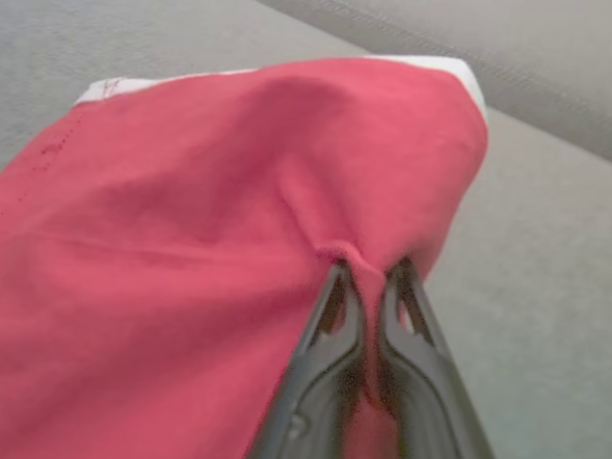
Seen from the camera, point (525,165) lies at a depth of 11 inches.
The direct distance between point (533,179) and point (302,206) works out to 8 inches.
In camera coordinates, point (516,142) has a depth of 12 inches.
